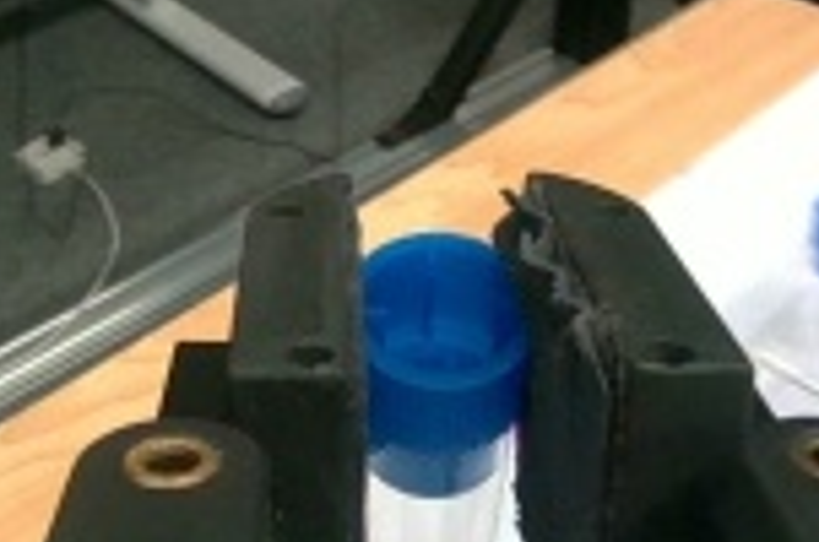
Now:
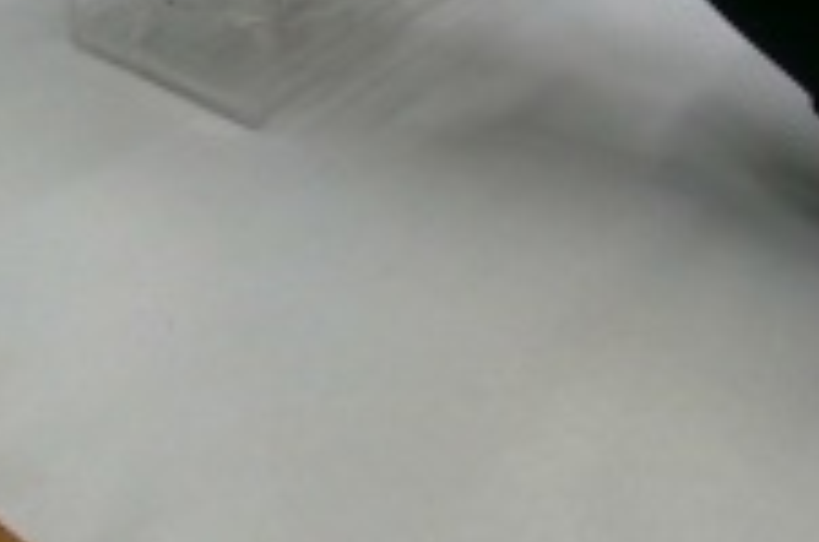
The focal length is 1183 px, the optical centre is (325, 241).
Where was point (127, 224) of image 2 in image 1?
out of view
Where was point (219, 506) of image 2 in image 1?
out of view
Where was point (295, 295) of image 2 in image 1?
out of view
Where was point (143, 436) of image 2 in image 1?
out of view
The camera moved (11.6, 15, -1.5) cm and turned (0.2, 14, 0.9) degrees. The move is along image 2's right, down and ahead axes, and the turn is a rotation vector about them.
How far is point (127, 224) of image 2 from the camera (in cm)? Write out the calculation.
In image 1: out of view, so can't triangulate
Estimated depth ≈ 32.6 cm
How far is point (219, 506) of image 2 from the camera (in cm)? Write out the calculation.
In image 1: out of view, so can't triangulate
Estimated depth ≈ 25.5 cm
